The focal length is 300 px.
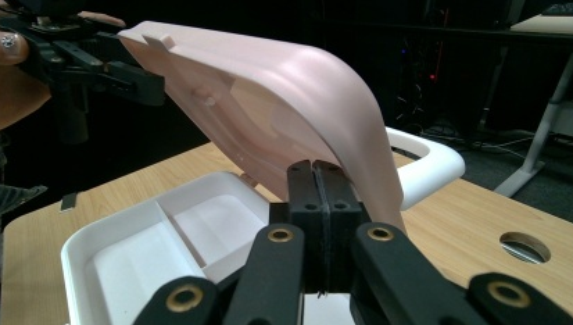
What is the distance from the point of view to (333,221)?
7.6 cm

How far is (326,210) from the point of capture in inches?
3.09

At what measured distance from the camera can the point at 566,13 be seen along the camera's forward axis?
105.1 cm

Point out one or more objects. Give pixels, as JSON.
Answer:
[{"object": "lid", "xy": [272, 102]}]

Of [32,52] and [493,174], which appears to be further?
[493,174]

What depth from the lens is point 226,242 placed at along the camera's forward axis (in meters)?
0.261

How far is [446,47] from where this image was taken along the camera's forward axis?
183.0cm

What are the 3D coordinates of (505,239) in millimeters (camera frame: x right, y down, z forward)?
(278, 98, 377)

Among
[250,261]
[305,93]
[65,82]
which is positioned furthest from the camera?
[65,82]

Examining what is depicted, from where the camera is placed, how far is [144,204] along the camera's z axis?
10.88 inches

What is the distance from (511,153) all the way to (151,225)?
1965mm

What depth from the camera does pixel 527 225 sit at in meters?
0.386

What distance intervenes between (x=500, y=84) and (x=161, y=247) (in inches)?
83.85

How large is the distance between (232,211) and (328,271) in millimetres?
225

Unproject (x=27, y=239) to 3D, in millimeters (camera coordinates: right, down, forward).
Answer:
(-385, 114, 446)

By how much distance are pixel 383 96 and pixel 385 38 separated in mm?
299

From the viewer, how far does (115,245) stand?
0.268 meters

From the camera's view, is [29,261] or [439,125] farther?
[439,125]
